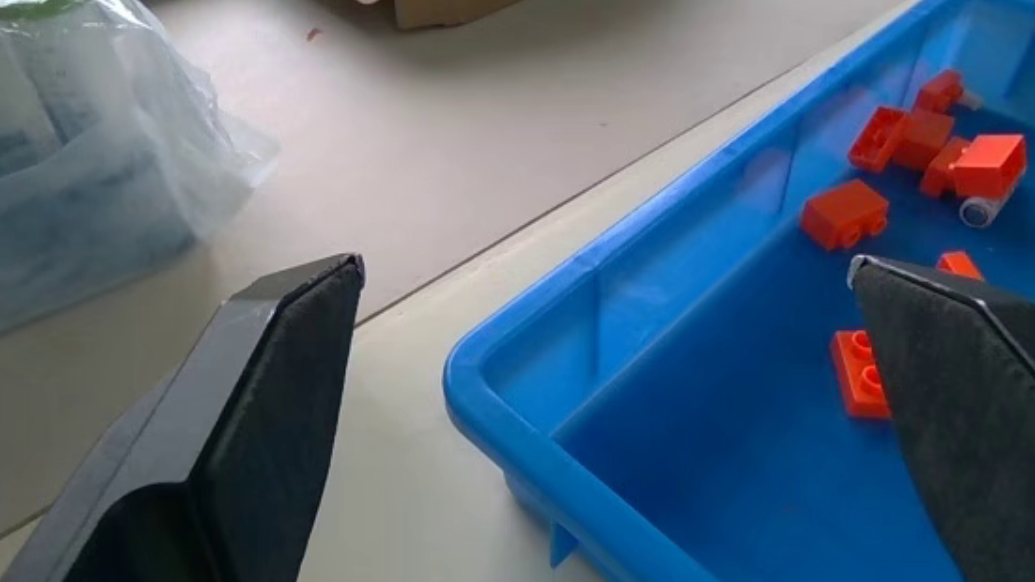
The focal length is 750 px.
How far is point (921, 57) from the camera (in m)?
0.36
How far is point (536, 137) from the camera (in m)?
0.38
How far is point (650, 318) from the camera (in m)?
0.26
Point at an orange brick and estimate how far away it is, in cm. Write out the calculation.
Pixel: (855, 363)
Edge pixels: (846, 331), (869, 418)
Span in pixels = √((869 - 846)² + (418 - 331)²) = 90 px
True span ≈ 3.1 cm
Depth = focal length · true span / span in pixels = 750 · 3.1 / 90 = 25.8 cm
